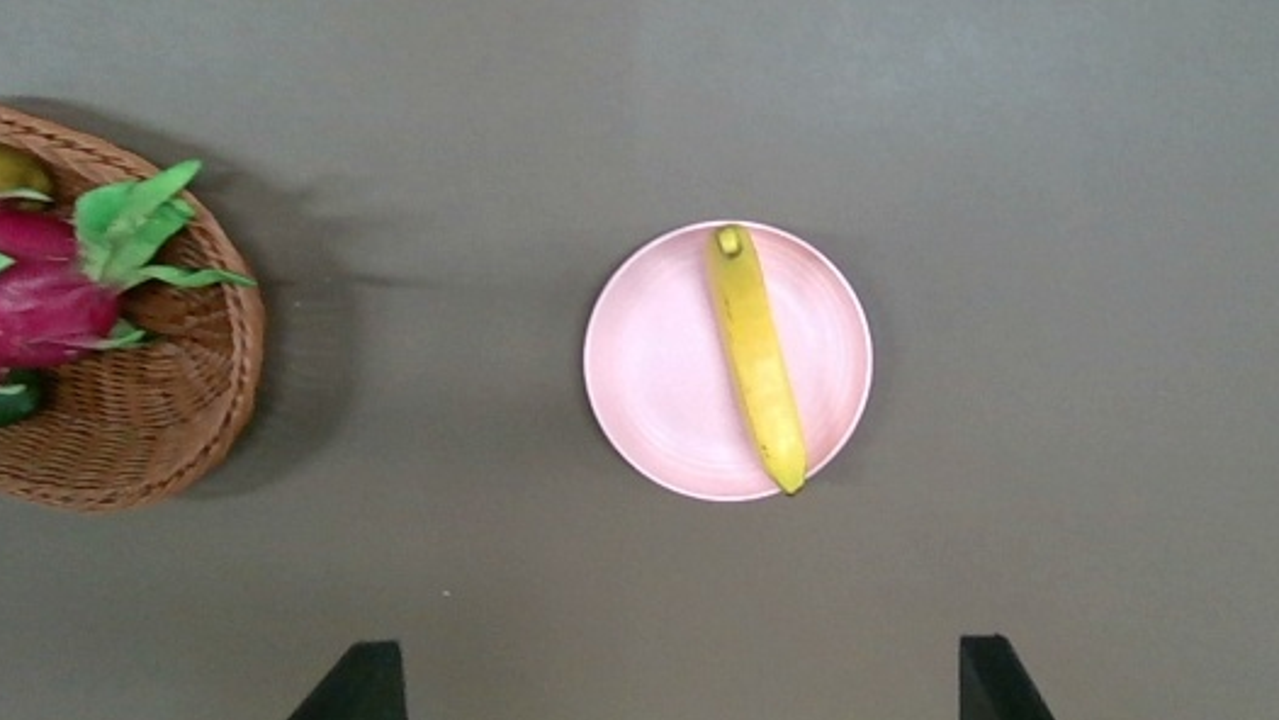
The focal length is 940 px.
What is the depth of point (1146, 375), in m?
0.675
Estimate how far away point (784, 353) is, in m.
0.662
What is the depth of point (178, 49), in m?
0.629
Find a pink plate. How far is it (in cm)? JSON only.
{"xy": [655, 368], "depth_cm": 66.2}
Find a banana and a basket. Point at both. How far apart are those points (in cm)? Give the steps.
Banana: at (735, 278), depth ≈ 62.6 cm
Basket: at (132, 424), depth ≈ 64.6 cm
Difference in the image plane ≈ 43.0 cm
Depth difference = 64.6 - 62.6 = 2.0 cm
Total distance = sqrt(difference in the image plane^2 + depth difference^2) = sqrt(43.0^2 + 2.0^2) = 43.0 cm
